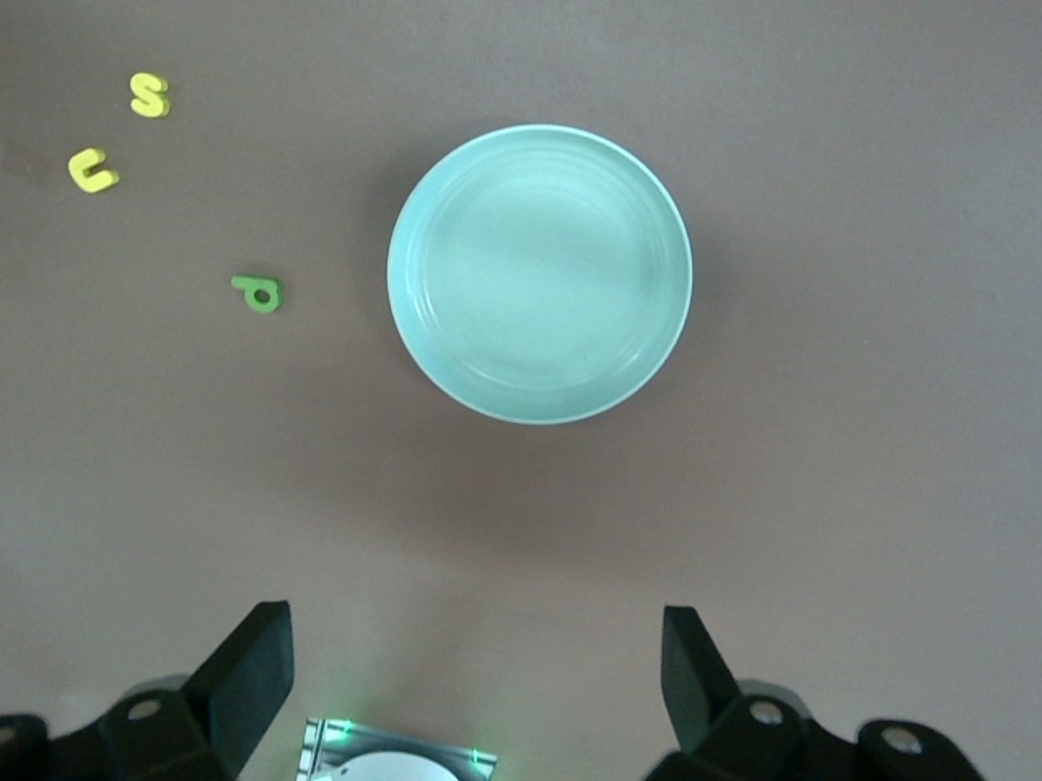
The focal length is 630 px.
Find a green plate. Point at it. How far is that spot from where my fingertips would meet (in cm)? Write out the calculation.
Where the fingertips would meet: at (483, 622), depth ≈ 16.4 cm
Green plate: at (539, 274), depth ≈ 43.0 cm
Ahead = object depth - fingertip depth = 43.0 - 16.4 = 26.6 cm
Right of the fingertips ≈ 2.1 cm
Down from the fingertips ≈ -14.1 cm
Straight-line distance = sqrt(ahead^2 + right^2 + down^2) = sqrt(26.6^2 + 2.1^2 + (-14.1)^2) = 30.2 cm
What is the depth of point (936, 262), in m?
0.420
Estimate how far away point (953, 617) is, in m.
0.542
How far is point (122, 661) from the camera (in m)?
0.599
